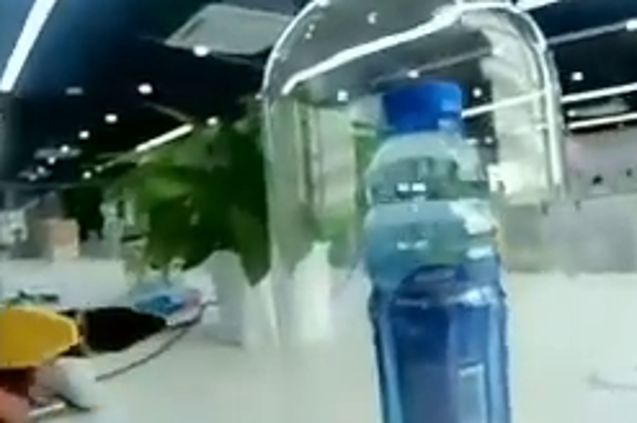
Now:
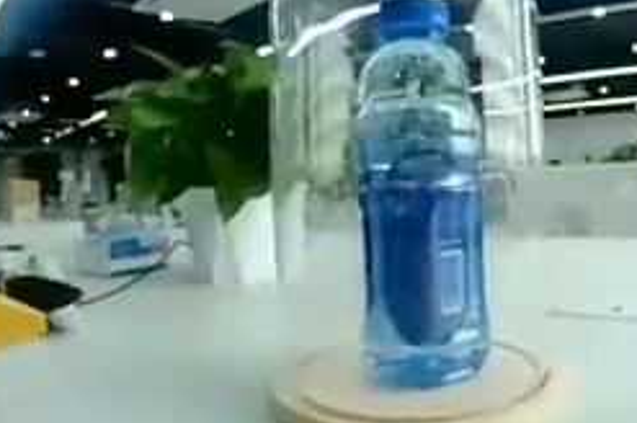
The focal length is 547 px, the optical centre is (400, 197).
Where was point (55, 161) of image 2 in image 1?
[97, 194]
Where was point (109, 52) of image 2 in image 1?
[145, 88]
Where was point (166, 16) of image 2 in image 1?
[200, 50]
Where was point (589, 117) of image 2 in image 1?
[629, 129]
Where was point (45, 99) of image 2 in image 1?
[83, 135]
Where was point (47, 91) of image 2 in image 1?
[86, 127]
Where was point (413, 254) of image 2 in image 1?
[430, 374]
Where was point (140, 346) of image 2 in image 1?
out of view
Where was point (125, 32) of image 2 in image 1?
[159, 67]
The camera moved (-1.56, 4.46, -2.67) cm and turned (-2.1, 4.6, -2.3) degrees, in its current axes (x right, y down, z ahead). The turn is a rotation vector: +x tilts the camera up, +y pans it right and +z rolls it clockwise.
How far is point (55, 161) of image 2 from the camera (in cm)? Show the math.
Match in image 1: (97, 194)
Lens distortion: too large to triangulate
Estimated depth ≈ 440.8 cm
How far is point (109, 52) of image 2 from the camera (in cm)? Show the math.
Match in image 1: (145, 88)
Lens distortion: too large to triangulate
Estimated depth ≈ 464.9 cm
